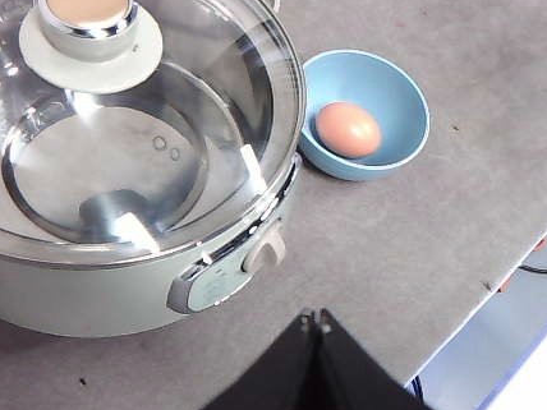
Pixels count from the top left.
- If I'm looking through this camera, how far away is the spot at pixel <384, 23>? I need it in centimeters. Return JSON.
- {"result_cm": 59.6}
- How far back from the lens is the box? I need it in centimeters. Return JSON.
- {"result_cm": null}
